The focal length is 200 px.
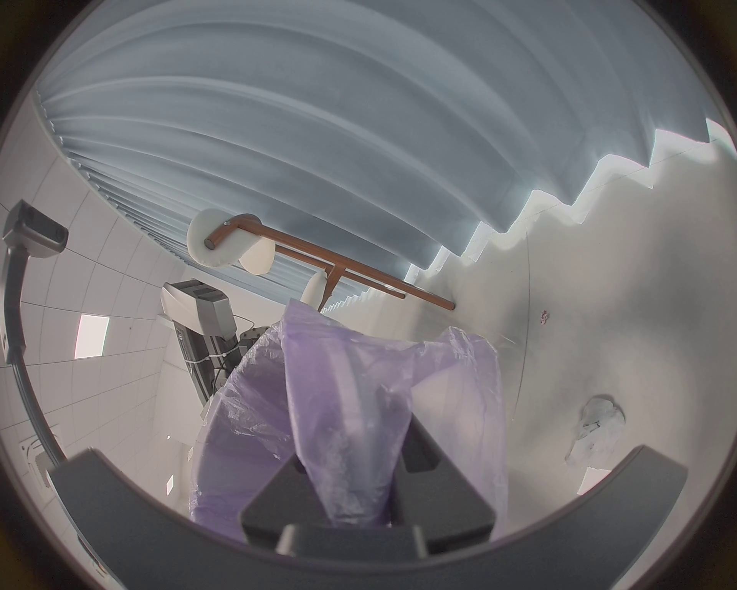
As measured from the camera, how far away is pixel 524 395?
317 millimetres

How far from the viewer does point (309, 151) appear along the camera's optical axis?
438mm

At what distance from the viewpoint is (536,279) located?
38.6cm

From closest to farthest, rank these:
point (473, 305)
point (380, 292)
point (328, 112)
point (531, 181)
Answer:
point (328, 112)
point (531, 181)
point (473, 305)
point (380, 292)

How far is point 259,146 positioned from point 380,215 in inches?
17.76

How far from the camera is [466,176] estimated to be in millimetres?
392

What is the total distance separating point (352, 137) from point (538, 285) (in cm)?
58.2

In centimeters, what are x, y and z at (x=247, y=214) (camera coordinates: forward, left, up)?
(47.0, 32.5, 22.0)

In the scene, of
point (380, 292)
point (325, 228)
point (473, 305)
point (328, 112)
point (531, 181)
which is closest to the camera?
point (328, 112)

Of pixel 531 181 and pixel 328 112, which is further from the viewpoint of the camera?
pixel 531 181

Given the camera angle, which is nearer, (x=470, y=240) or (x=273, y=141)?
(x=273, y=141)

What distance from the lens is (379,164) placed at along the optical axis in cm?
47.8

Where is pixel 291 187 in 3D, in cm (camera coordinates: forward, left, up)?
(59.3, 25.3, 35.9)

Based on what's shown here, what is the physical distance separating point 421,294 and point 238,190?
811 mm

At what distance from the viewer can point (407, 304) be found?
2.968 feet

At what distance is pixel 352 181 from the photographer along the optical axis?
0.494m

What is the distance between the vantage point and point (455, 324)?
595mm

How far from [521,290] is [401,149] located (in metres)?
0.428

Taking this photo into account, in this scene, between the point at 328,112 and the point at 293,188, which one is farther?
the point at 293,188

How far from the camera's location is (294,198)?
2.022 feet

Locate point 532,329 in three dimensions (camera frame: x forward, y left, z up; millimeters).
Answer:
(359, -362, -75)

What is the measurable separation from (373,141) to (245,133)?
1.155ft

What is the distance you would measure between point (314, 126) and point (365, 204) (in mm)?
314
